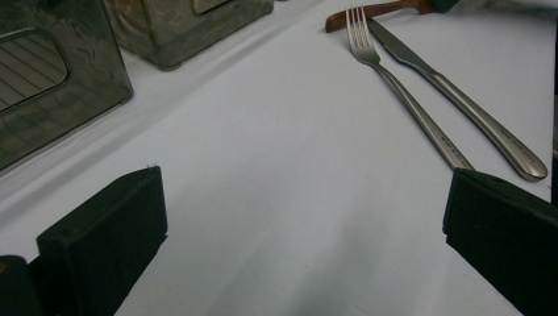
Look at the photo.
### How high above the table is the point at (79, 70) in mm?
Its height is 37 mm.

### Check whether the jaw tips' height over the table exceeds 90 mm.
no

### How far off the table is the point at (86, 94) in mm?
Its height is 22 mm.

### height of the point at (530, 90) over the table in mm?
It's 0 mm up.

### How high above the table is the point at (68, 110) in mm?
It's 19 mm up.

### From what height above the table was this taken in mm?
It's 140 mm up.

